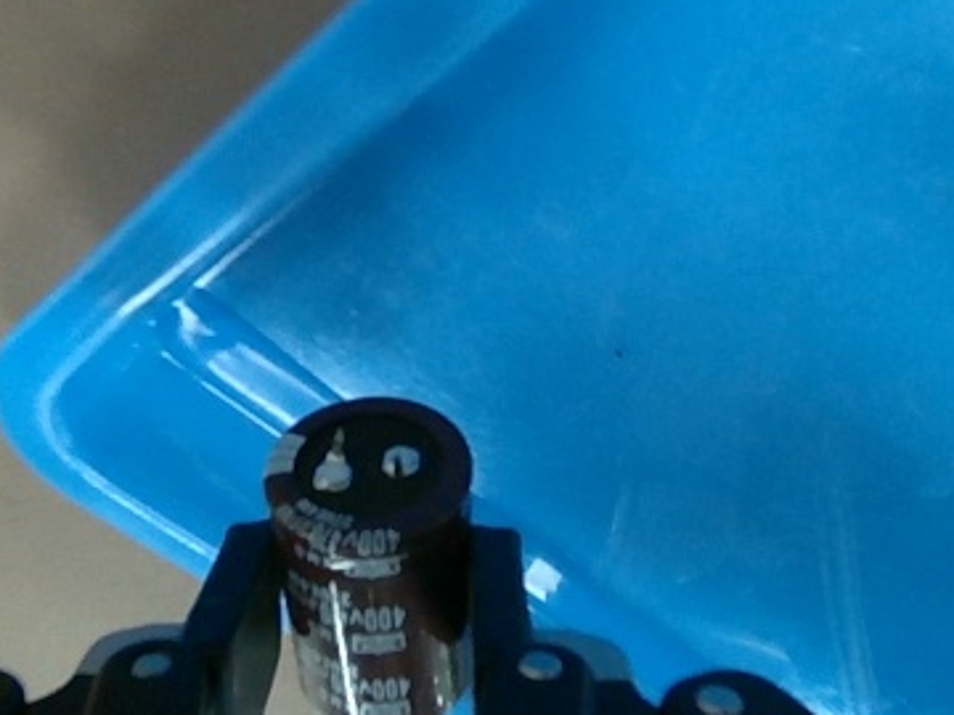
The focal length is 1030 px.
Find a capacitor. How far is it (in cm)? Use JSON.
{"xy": [369, 562], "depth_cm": 13.8}
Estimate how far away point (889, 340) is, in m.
0.197
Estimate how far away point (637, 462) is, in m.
0.233
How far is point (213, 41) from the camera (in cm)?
17.9
